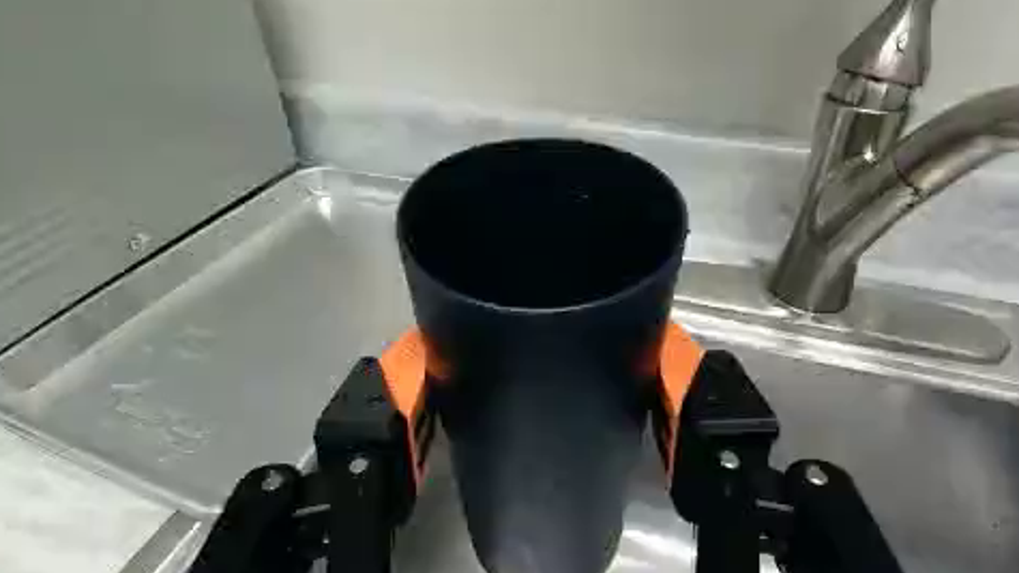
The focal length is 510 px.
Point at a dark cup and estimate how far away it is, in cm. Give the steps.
Pixel: (541, 243)
Edges: (478, 555), (558, 140)
Apparent size = sqrt((558 - 478)^2 + (555 - 140)^2) = 423 px
Real size ≈ 15.6 cm
Depth = focal length * real size / apparent size = 510 * 15.6 / 423 = 18.8 cm
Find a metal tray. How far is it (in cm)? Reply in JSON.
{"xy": [192, 372], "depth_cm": 33.7}
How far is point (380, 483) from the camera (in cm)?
12.0
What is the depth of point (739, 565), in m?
0.100
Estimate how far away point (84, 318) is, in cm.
35.0
